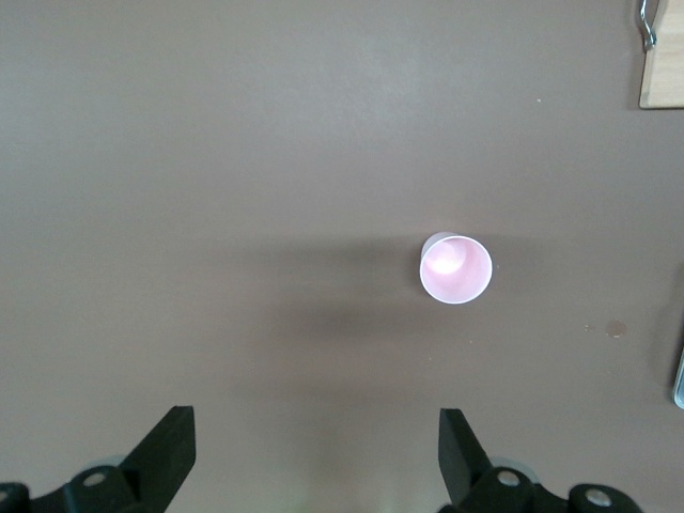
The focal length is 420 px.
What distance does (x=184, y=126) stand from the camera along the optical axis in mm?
506

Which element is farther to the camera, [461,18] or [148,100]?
[148,100]

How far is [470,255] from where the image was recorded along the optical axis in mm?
505

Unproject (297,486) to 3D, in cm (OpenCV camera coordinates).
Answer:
(-7.2, 34.2, 62.3)

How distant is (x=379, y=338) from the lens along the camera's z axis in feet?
1.826

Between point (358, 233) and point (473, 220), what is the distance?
144 millimetres

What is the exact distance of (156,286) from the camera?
0.559 metres

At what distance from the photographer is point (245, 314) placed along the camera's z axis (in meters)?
0.561

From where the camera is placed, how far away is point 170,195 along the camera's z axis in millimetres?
528

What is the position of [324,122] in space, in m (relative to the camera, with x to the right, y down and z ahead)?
(-0.025, -0.166, 0.495)

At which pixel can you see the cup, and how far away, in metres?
[456,268], 0.524 metres

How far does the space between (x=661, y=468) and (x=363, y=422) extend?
420 mm

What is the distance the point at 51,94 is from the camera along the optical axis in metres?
0.507

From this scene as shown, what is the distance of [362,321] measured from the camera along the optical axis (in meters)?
0.553

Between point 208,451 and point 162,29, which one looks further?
point 208,451

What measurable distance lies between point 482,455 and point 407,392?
0.476m

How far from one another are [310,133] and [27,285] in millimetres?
449
